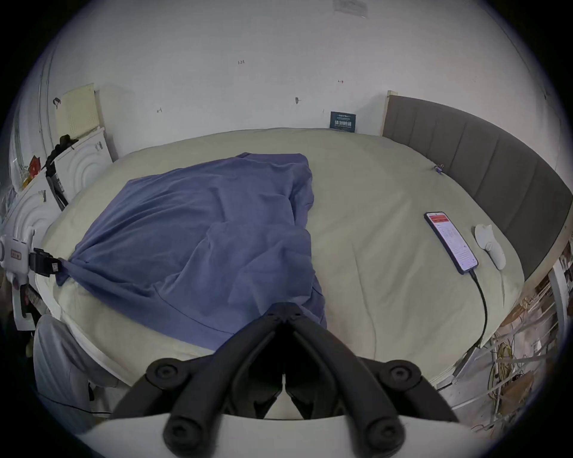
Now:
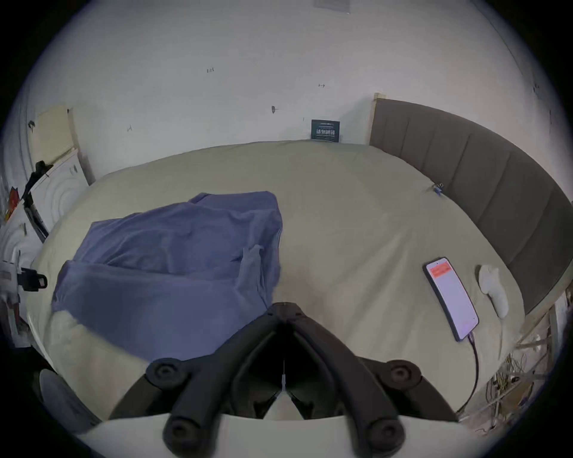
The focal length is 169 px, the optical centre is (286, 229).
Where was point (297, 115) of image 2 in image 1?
[318, 107]
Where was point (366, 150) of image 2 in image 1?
[379, 139]
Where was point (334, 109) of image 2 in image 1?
[351, 103]
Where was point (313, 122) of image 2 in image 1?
[332, 113]
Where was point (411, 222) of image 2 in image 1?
[415, 188]
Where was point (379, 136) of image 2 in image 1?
[390, 129]
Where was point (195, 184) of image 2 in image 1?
[230, 153]
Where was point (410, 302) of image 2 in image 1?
[418, 235]
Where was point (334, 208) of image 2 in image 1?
[353, 172]
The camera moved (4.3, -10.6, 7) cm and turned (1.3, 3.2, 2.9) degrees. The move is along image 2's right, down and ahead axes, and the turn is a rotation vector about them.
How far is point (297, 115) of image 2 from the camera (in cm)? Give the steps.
Same point in image 1: (318, 107)
Lens distortion: too large to triangulate
Depth ≈ 83.5 cm
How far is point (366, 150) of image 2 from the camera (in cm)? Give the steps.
Same point in image 1: (379, 139)
Lens distortion: too large to triangulate
Depth ≈ 71.6 cm
